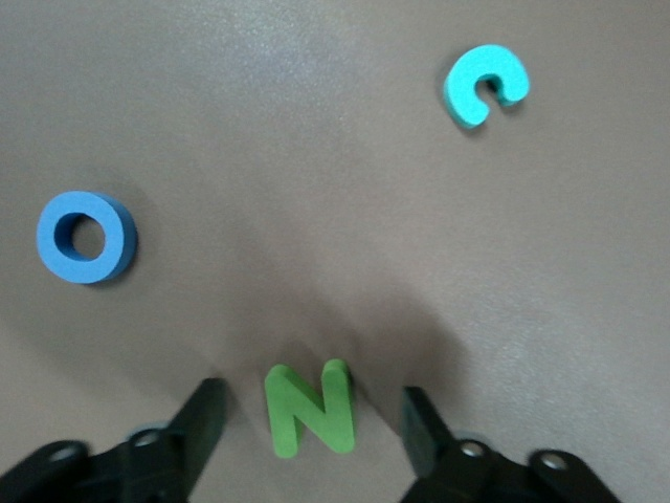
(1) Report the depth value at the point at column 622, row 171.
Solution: 13.5 cm
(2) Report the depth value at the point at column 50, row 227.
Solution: 14.1 cm
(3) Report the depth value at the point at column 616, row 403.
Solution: 14.3 cm
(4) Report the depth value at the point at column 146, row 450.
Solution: 10.7 cm
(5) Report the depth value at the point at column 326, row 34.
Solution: 13.7 cm
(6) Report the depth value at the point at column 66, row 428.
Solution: 15.6 cm
